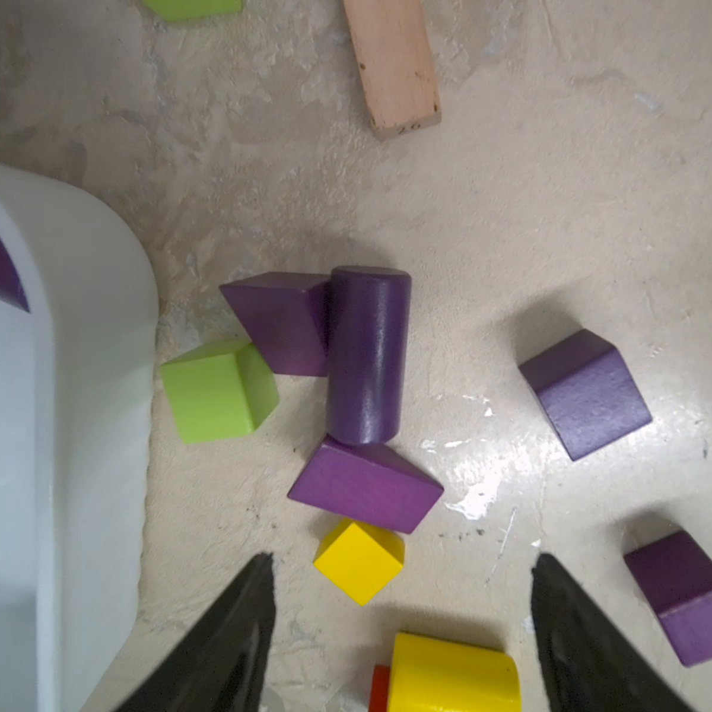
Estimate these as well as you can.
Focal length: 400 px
<question>Must the end effector translate rightward to align with the dark-purple wooden cylinder located at <370, 292>? (yes/no)</question>
<answer>No</answer>
<question>How far should the hand move laterally to line up with the lime-green wooden cube located at <219, 387>, in cm? Tell me briefly.</question>
<answer>6.8 cm to the left, more or less.</answer>
<question>Which direction along the image's vertical axis must the gripper shift to point at the dark-purple wooden cylinder located at <370, 292>? Answer in a sentence.</question>
<answer>It has to go up to point at the dark-purple wooden cylinder located at <370, 292>.</answer>
<question>Compute the distance along the gripper's forward axis from the finger tips to the lime-green wooden cube located at <219, 387>. I need it in cm. Tell me briefly.</question>
<answer>6.2 cm in the pointing direction.</answer>
<question>fingertips to the dark-purple wooden cylinder located at <370, 292>, forward component along the approach axis only, in cm? Tell me briefly.</question>
<answer>Something like 6.5 cm.</answer>
<question>Up or down from the gripper's aim in the wrist cam: how far to the lime-green wooden cube located at <219, 387>, in cm? Answer in a sentence.</question>
<answer>That's 0.9 cm up, gripper frame.</answer>
